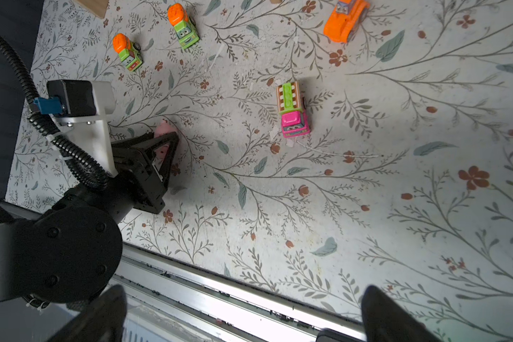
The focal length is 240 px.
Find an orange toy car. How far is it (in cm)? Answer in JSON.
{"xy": [349, 14], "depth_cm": 24.0}
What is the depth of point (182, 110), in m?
0.357
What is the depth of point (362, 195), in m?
0.235
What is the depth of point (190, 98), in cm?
35.3
